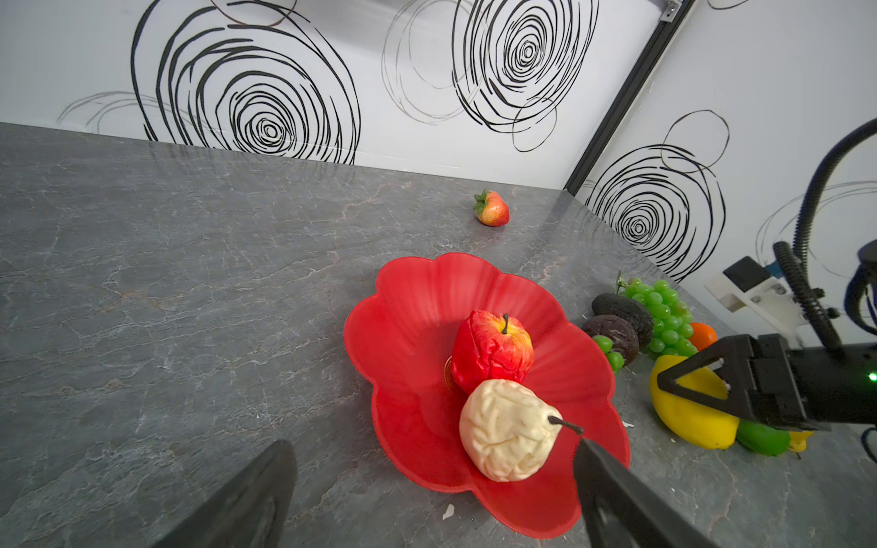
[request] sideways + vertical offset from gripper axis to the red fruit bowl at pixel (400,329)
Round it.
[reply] Left by 3 centimetres, down by 9 centimetres.
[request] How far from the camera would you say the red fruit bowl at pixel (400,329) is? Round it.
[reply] 30 centimetres.
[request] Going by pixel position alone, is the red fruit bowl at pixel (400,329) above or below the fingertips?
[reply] Above.
